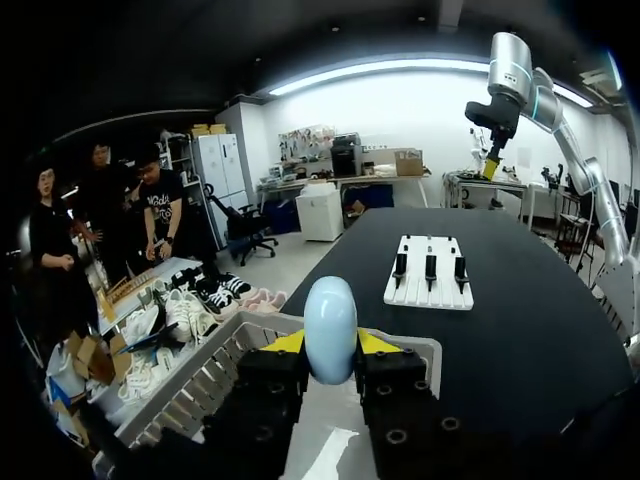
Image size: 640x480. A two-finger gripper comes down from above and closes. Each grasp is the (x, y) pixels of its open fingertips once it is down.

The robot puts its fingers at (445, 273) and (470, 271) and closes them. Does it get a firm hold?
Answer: Yes

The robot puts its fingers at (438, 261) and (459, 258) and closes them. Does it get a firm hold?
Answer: No

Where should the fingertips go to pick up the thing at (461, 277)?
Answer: [[445, 276], [473, 275]]

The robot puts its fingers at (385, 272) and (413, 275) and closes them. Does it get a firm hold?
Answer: Yes

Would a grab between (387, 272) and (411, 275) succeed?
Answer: Yes

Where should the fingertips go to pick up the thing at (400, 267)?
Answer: [[388, 272], [410, 275]]

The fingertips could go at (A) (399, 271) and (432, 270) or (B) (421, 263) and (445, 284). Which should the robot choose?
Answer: B

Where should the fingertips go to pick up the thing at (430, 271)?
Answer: [[413, 273], [446, 273]]

